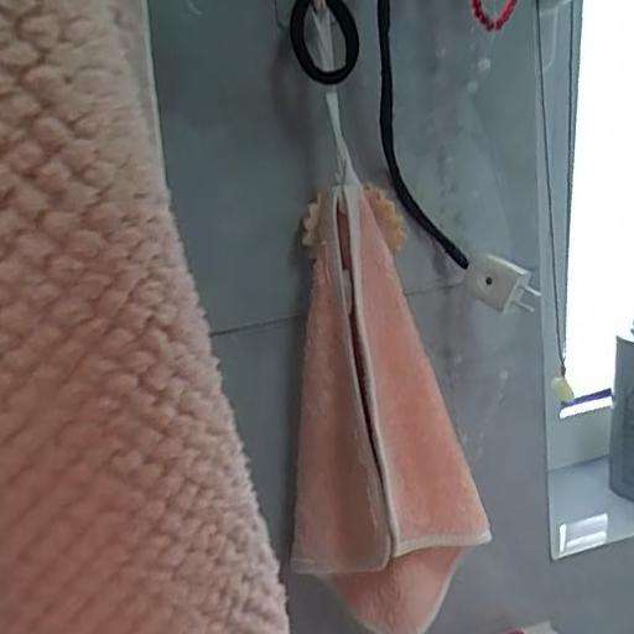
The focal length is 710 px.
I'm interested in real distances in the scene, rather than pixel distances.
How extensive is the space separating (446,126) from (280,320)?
0.187 metres

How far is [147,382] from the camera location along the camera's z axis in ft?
0.507

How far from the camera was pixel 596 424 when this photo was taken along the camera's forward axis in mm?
771

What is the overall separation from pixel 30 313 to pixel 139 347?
2.4cm

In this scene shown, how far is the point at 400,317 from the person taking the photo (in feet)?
1.621

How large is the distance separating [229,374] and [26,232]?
1.372 feet

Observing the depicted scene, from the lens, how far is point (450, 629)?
647mm

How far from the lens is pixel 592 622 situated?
2.288 feet

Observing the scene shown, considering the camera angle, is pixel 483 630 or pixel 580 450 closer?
pixel 483 630

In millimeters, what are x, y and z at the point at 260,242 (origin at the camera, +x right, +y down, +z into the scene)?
(-41, -55, 522)

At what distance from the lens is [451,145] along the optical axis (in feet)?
1.712

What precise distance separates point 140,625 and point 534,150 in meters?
0.484

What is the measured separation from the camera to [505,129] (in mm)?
535

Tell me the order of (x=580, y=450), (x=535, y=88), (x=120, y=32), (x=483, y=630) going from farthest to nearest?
(x=580, y=450), (x=483, y=630), (x=535, y=88), (x=120, y=32)

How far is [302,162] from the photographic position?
0.532 m

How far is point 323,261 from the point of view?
0.489 m

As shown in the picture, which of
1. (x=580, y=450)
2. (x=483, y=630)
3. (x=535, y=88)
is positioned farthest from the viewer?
(x=580, y=450)

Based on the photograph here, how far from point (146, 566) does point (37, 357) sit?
5.4 cm

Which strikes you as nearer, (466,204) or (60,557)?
(60,557)

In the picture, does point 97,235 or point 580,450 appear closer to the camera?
point 97,235

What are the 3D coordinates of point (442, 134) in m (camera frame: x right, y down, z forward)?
(0.091, -0.133, 0.515)

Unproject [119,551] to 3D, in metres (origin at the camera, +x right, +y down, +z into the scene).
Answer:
(-0.043, 0.051, 0.156)

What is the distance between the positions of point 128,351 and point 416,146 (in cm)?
39.5
